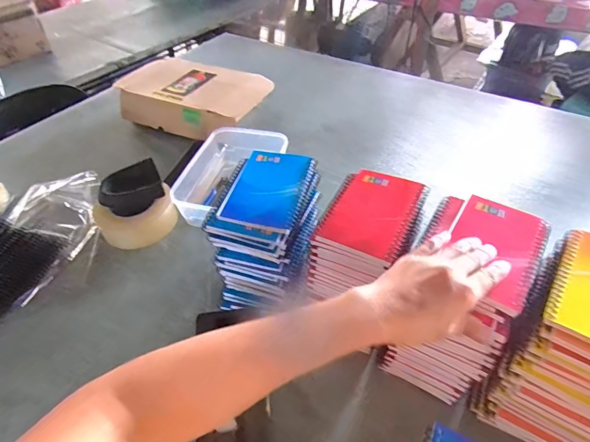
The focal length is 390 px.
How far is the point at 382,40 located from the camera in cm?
192.0

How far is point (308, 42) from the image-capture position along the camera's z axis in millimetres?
2352

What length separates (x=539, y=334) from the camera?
337 mm

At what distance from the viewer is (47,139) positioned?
0.998 meters

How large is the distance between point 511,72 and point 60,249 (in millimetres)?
2173

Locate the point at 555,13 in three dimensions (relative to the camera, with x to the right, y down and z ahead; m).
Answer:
(1.062, -0.849, 1.615)

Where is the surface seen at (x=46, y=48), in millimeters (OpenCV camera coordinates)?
(-1148, -798, 1773)

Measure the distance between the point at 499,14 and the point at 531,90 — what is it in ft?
1.774

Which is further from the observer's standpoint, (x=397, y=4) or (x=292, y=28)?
(x=292, y=28)

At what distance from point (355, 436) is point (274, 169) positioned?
331mm

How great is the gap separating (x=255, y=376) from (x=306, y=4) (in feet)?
8.170

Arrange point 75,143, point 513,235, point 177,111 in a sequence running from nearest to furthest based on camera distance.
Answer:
point 513,235 → point 177,111 → point 75,143

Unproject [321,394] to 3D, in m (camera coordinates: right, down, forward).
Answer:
(0.032, 0.212, 0.476)

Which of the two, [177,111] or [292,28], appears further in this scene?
[292,28]

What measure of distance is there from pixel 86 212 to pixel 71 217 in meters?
0.032

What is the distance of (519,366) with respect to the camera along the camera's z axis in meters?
0.350

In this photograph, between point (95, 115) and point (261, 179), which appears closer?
point (261, 179)

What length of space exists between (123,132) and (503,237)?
0.948 metres

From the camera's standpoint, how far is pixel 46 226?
70.7 cm

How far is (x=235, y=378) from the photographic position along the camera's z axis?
0.901 feet

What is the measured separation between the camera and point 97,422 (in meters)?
0.243

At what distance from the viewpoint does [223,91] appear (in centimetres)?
94.0

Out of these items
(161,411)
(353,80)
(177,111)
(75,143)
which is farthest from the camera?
(353,80)
